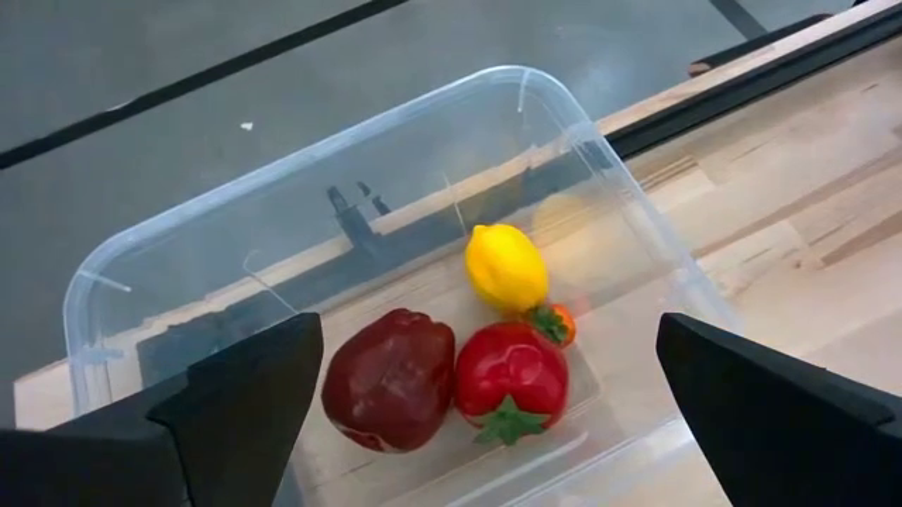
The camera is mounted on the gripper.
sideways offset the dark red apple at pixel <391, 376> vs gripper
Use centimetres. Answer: Should be 4.6 centimetres to the left.
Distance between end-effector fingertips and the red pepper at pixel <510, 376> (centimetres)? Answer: 15.7 centimetres in a straight line.
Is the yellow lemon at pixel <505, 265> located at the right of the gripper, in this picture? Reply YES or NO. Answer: YES
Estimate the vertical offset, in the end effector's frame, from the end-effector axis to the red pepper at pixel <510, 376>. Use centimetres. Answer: The up/down move of the end effector in its own frame that lines it up with the red pepper at pixel <510, 376> is 9.6 centimetres down.
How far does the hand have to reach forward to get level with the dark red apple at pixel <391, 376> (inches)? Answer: Approximately 4.9 inches.
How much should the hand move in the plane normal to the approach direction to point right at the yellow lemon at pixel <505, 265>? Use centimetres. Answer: Go 2.3 centimetres to the right and 5.1 centimetres down.
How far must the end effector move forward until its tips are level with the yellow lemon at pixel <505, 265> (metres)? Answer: Roughly 0.182 metres ahead of the tips.
